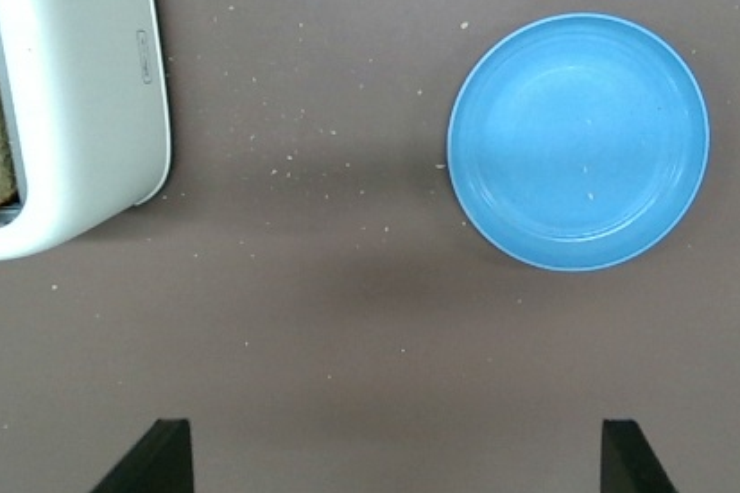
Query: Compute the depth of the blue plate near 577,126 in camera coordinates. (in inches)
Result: 21.3 inches
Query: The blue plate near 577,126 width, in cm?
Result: 19.7 centimetres
